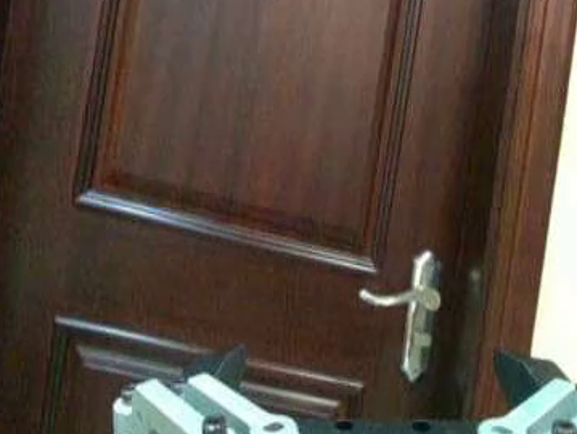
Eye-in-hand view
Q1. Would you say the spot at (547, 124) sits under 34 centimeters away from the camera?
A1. No.

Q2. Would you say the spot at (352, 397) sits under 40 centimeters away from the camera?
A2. No.

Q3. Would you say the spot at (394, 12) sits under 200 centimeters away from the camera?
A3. Yes.

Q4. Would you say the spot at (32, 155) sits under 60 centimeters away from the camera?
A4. No.

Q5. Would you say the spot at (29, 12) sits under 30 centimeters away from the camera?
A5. No.

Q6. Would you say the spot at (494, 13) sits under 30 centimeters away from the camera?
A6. No.

